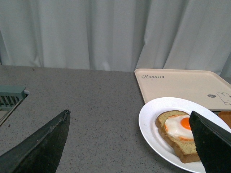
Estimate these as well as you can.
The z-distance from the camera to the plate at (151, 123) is 38 centimeters.
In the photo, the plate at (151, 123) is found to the right of the gripper.
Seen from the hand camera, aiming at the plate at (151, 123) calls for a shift down.
